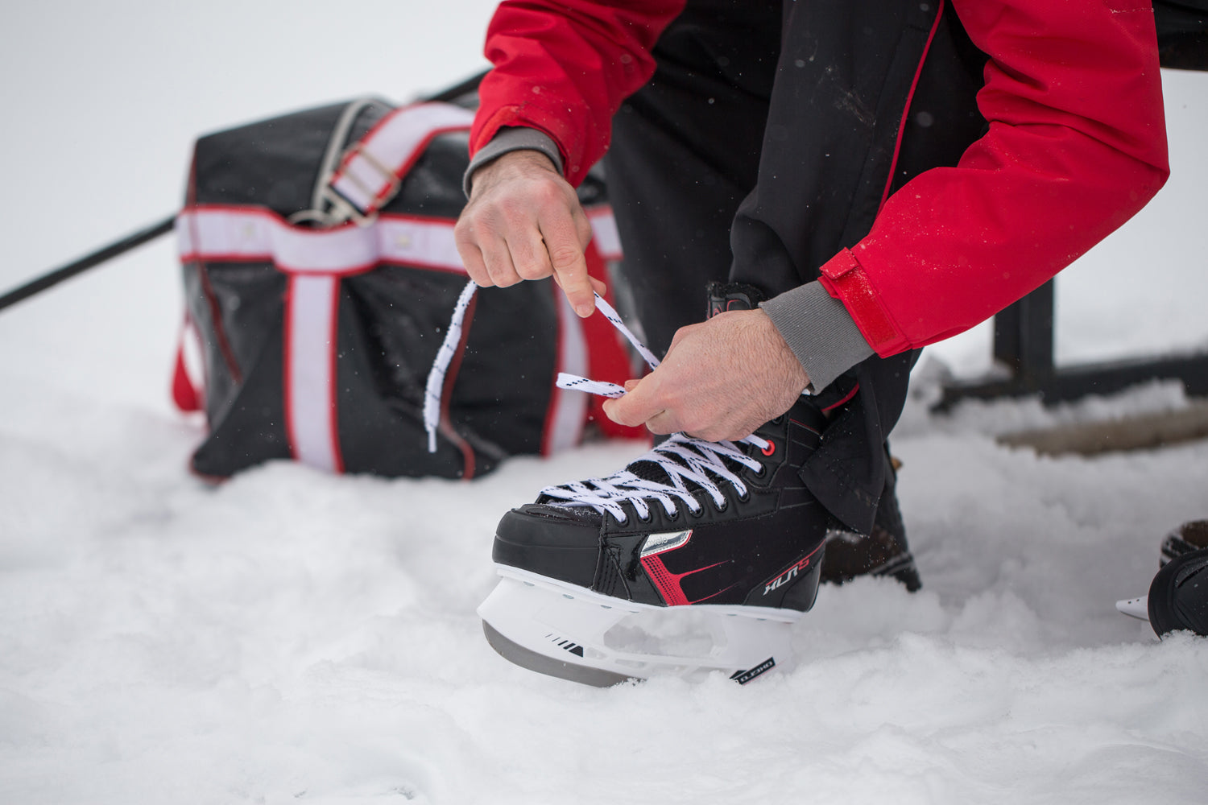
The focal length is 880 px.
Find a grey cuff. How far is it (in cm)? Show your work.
Location: (818, 332)
Opposite edges: (785, 292), (847, 369)
Span in the image = √((847 - 785)² + (369 - 292)²) = 99 px
Real span ≈ 7.6 cm
Distance from the camera = focal length × real span / span in the image = 880 × 7.6 / 99 = 67.6 cm
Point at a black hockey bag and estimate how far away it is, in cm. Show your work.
Location: (365, 303)
Opposite edges: (188, 202), (626, 433)
Span in the image = √((626 - 188)² + (433 - 202)²) = 495 px
Real span ≈ 70.9 cm
Distance from the camera = focal length × real span / span in the image = 880 × 70.9 / 495 = 126.0 cm
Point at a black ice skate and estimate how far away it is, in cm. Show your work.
Location: (661, 554)
Opposite edges: (480, 608), (828, 518)
Span in the image = √((828 - 480)² + (608 - 518)²) = 359 px
Real span ≈ 30.4 cm
Distance from the camera = focal length × real span / span in the image = 880 × 30.4 / 359 = 74.5 cm
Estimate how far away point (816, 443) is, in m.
0.788
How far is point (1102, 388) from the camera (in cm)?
153.0
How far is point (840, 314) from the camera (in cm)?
67.2
